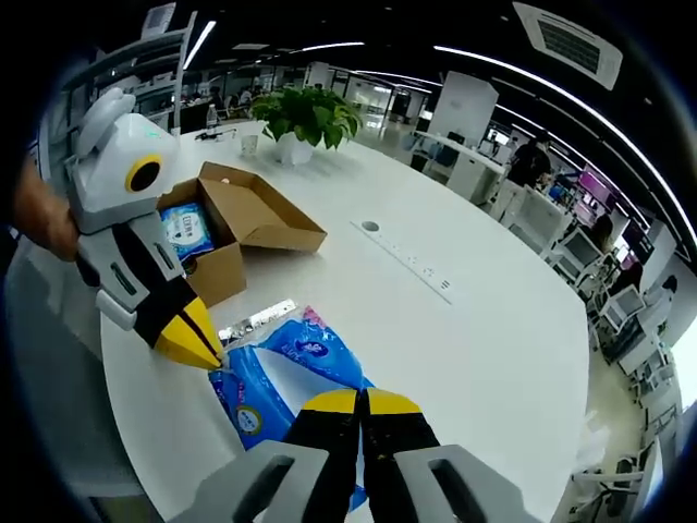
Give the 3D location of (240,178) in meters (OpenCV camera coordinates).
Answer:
(-0.288, -0.247, 0.464)

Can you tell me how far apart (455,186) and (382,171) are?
242.5 cm

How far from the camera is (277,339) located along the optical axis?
0.425 ft

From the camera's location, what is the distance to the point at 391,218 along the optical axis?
573 mm

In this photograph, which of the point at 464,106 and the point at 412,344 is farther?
the point at 464,106

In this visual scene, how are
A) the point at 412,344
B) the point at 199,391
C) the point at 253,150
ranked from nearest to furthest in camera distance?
the point at 199,391 < the point at 412,344 < the point at 253,150

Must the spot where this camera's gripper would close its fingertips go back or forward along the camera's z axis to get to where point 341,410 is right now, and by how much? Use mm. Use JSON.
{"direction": "back", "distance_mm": 47}

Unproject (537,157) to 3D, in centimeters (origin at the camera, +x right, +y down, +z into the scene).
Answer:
(190.4, -131.0, 163.9)

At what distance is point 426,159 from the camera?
3535 millimetres

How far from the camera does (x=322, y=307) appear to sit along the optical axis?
0.337 meters

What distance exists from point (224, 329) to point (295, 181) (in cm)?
50.0

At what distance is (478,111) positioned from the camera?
3664 mm

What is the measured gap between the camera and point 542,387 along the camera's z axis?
30.2cm

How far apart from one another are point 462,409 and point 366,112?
21.472ft

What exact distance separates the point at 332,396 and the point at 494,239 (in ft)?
2.521

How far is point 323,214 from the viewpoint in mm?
517

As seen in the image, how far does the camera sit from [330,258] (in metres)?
0.415

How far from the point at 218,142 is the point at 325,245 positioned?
1.014 meters

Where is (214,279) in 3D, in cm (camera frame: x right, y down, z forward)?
(-19.4, -0.1, 26.4)

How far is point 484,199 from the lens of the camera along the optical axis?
116.41 inches

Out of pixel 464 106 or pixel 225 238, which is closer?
pixel 225 238

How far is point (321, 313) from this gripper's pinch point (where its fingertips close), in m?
0.213

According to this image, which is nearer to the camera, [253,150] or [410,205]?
[410,205]

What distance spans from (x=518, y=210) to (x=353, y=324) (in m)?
2.045

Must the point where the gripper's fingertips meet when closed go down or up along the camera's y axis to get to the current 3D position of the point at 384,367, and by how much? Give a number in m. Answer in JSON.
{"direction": "down", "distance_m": 0.062}

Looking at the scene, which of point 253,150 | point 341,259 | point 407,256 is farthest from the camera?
point 253,150

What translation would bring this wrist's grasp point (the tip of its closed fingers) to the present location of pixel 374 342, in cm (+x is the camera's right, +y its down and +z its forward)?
(1.0, 3.3, 18.7)
